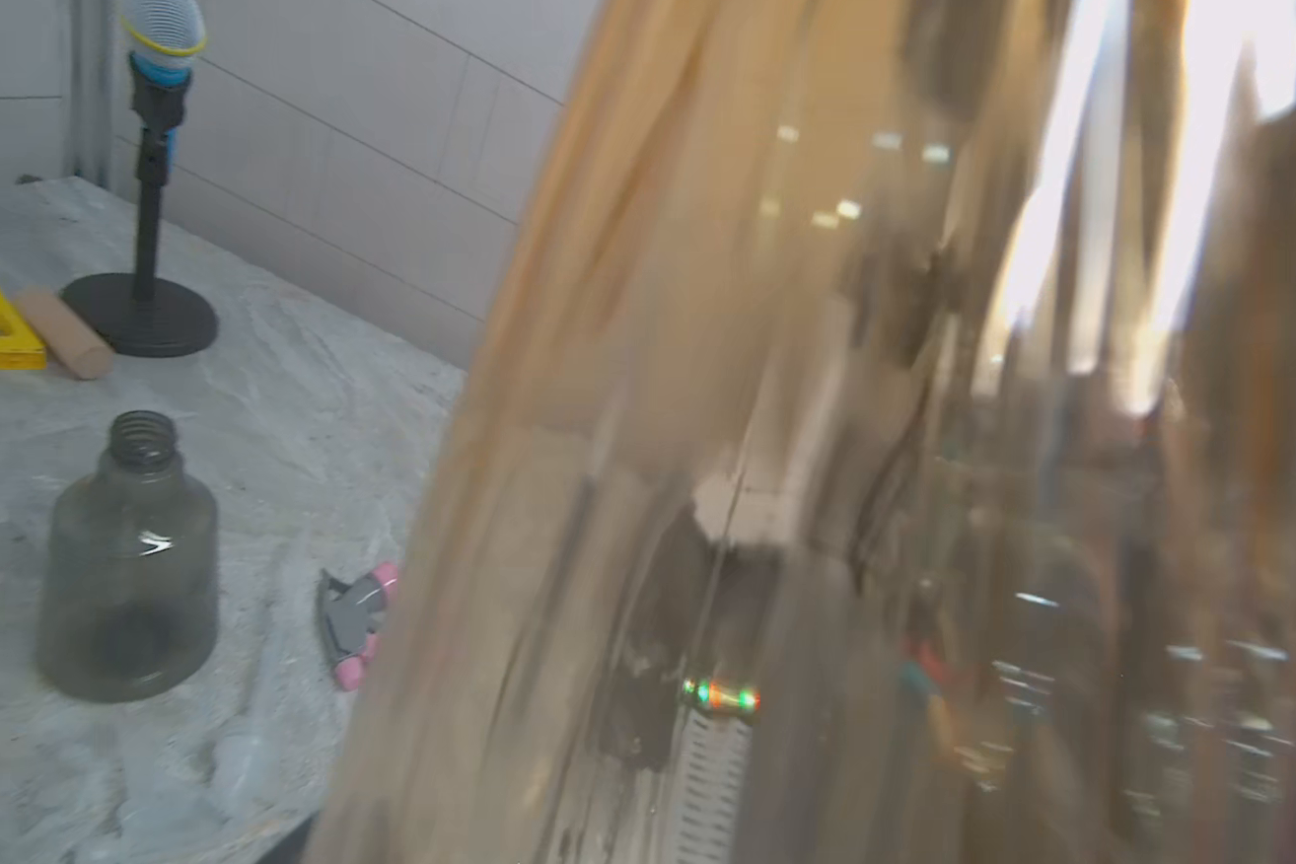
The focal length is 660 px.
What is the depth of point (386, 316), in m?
0.809
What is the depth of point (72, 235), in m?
0.651
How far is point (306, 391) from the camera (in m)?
0.621
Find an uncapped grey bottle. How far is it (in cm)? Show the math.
Location: (127, 567)
Opposite edges: (119, 702), (151, 411)
Apparent size = √((151 - 119)² + (702 - 411)²) = 293 px
Physical size ≈ 15.5 cm
Depth = focal length · physical size / apparent size = 660 · 15.5 / 293 = 34.9 cm
